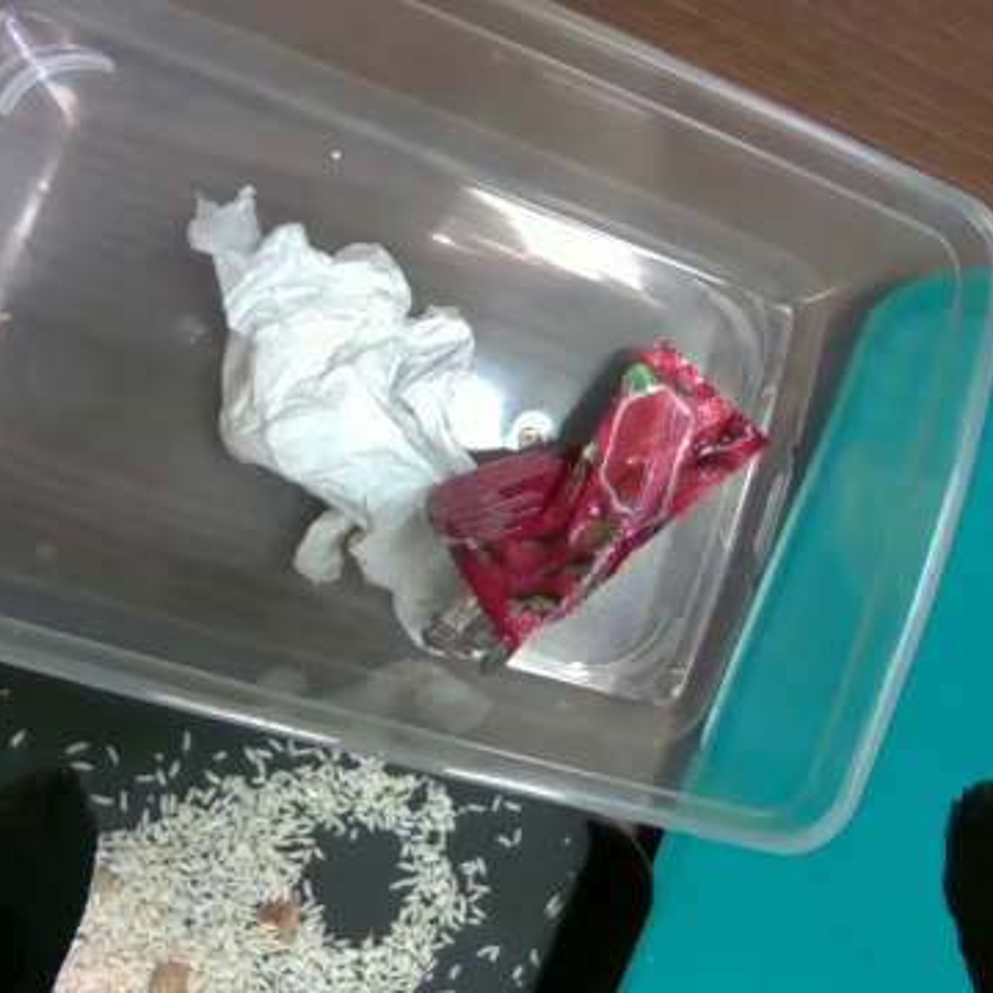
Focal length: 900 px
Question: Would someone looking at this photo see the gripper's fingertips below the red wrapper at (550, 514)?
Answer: yes

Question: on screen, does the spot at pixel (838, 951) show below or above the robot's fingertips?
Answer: below

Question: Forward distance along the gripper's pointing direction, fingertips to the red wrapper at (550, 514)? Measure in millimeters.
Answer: 186 millimetres

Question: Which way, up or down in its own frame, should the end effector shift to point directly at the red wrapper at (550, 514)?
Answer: down

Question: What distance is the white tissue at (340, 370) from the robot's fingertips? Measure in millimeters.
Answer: 188 millimetres

